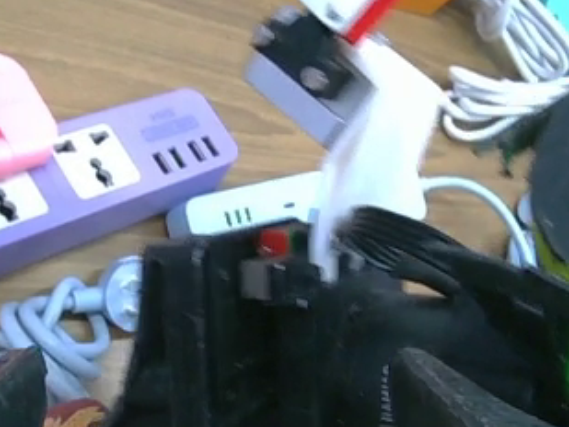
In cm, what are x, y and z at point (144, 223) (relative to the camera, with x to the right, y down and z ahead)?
(-7.4, 0.6, 38.1)

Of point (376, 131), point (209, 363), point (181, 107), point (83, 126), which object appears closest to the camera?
point (209, 363)

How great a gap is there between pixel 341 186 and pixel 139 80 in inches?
9.77

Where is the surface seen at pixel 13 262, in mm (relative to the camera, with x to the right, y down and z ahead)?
(-122, 22, 317)

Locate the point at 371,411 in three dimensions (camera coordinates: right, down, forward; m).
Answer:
(0.022, 0.050, 0.179)

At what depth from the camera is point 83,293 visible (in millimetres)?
330

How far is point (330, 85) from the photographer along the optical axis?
0.629ft

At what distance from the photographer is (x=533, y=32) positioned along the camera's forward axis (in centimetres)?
57.2

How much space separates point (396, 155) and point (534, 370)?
0.243 feet

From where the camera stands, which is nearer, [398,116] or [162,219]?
[398,116]

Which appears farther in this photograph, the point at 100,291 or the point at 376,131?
the point at 100,291

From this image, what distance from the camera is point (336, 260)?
188 millimetres

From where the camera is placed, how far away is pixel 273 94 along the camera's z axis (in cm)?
19.9

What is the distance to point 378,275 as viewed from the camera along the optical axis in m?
0.20

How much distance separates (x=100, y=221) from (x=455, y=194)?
0.28m

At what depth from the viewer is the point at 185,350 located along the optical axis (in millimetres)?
162

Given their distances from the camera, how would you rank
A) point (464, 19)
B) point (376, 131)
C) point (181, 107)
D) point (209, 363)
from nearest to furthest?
point (209, 363) → point (376, 131) → point (181, 107) → point (464, 19)

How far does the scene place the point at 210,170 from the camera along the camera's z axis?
37.0 centimetres

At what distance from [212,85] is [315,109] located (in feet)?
0.84

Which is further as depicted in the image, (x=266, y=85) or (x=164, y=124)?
(x=164, y=124)

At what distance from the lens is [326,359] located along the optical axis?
0.18 metres

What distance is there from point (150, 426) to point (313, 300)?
59 mm

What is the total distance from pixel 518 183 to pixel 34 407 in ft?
1.63
